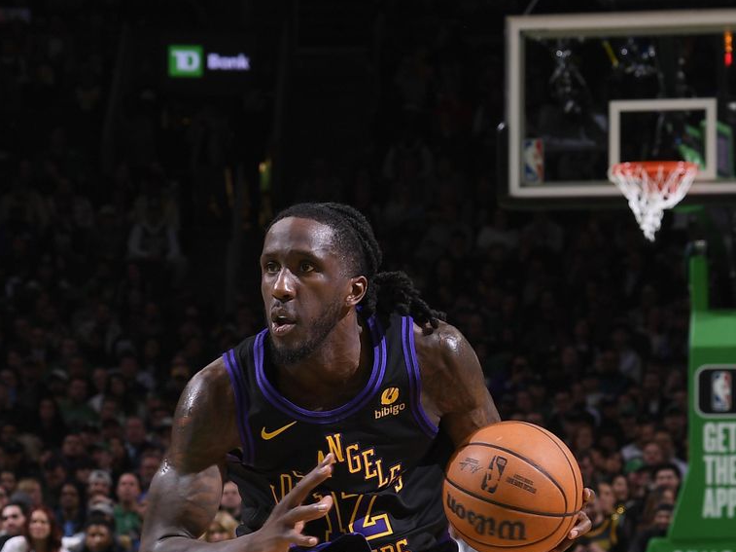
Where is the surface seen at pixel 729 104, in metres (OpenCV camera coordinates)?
(2.08, -0.98, 14.69)

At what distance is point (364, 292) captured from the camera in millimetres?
7280

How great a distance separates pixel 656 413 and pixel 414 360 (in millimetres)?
12005

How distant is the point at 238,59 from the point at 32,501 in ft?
37.6

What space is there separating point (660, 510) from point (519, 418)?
6.48ft

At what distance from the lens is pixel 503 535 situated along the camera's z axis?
7.08m

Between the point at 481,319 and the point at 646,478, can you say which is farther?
the point at 481,319

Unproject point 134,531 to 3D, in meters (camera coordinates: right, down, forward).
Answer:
(-1.54, 1.68, 16.83)

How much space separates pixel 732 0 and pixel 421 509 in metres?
7.69

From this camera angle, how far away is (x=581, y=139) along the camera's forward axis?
1474cm

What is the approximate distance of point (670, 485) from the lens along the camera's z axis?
54.4ft

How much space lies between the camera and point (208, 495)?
7044 mm

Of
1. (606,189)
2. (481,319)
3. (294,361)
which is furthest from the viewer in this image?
(481,319)

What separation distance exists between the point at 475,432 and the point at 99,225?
1777 centimetres

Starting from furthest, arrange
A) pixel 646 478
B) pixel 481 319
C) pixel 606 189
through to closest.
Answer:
pixel 481 319, pixel 646 478, pixel 606 189

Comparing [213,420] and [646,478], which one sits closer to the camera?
[213,420]

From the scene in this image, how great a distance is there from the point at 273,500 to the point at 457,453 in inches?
21.3

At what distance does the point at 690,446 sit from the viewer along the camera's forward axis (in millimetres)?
15099

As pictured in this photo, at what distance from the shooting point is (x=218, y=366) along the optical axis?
7217 millimetres

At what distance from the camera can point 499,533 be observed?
7080 millimetres

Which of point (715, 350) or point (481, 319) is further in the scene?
point (481, 319)

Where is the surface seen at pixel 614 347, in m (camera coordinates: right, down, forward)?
(1.96, 0.56, 20.28)

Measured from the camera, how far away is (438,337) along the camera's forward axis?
740 cm
